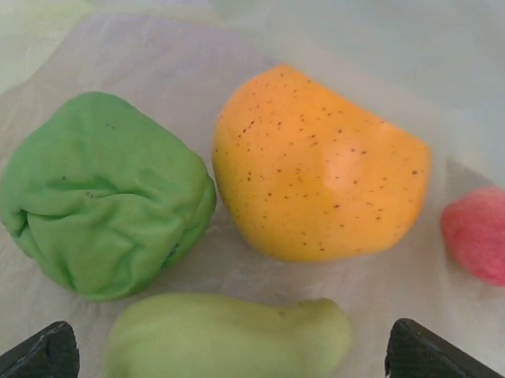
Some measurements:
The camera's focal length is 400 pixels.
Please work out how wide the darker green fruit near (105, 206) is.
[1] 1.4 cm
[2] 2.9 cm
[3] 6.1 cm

3

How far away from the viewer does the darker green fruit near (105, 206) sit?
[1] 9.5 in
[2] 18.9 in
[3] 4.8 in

3

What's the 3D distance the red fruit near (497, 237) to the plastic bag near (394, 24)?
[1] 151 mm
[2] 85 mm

1

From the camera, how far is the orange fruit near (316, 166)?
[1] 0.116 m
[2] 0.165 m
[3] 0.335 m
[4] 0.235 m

1

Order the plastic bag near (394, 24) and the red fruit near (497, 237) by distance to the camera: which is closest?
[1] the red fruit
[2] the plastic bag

1

